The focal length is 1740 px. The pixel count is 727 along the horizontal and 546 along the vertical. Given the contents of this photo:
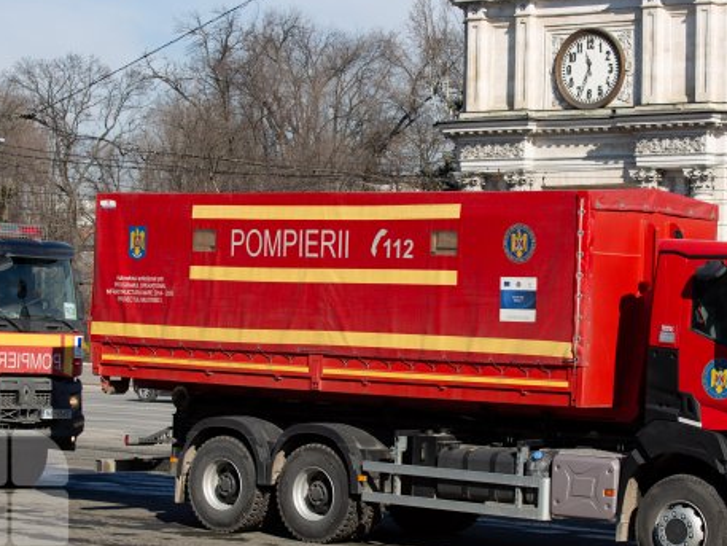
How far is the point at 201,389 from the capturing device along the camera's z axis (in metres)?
18.0

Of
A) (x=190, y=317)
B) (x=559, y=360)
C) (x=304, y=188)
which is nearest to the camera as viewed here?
(x=559, y=360)

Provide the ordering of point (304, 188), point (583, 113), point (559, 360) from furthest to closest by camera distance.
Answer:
point (304, 188)
point (583, 113)
point (559, 360)

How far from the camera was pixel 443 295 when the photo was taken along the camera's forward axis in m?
16.0

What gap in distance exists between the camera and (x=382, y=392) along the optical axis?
16.3 m

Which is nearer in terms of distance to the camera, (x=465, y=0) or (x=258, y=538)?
(x=258, y=538)

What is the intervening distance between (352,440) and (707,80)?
1633 inches

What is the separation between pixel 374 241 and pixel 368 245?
0.09 meters

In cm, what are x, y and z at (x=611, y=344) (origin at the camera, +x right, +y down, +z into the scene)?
(217, 63, 1520)

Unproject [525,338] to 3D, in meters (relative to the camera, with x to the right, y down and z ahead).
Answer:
(1.43, 0.58, 15.34)

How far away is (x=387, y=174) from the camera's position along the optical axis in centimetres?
7800

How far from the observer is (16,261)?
2083 centimetres

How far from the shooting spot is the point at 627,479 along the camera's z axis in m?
14.7

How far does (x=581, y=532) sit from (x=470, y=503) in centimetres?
296

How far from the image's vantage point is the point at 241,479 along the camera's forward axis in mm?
17289

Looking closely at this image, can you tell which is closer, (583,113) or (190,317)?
(190,317)

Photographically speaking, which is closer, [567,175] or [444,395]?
[444,395]

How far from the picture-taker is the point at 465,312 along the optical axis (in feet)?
51.9

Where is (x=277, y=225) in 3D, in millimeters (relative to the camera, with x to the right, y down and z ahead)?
(-848, -472, 17234)

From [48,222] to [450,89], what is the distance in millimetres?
21779

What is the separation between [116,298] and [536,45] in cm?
4231

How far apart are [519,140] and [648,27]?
650 centimetres

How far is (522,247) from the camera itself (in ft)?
50.7
